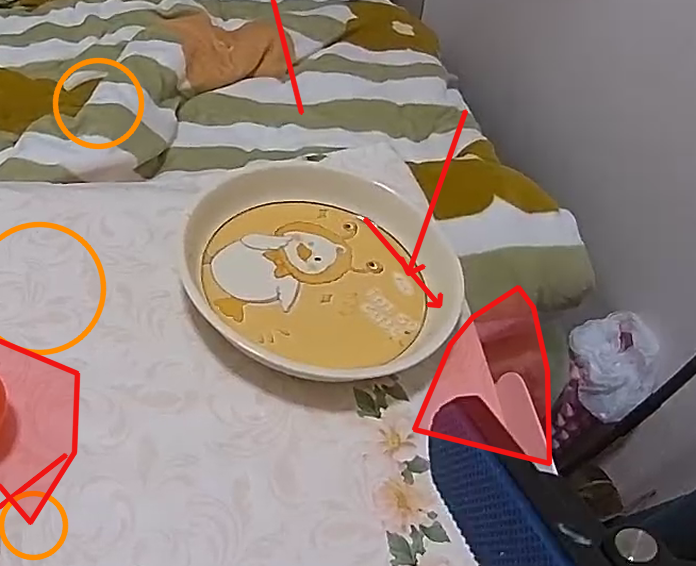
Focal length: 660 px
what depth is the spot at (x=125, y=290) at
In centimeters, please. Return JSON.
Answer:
{"value_cm": 41.9}
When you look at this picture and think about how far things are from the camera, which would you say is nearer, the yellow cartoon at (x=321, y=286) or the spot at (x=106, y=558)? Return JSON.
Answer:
{"value": "spot at (x=106, y=558)"}
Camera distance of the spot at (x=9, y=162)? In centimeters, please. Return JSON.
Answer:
{"value_cm": 66.5}
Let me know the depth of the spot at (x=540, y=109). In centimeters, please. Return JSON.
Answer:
{"value_cm": 112.4}
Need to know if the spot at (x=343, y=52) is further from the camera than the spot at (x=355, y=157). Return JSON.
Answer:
{"value": true}
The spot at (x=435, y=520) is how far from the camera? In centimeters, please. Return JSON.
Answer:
{"value_cm": 36.4}
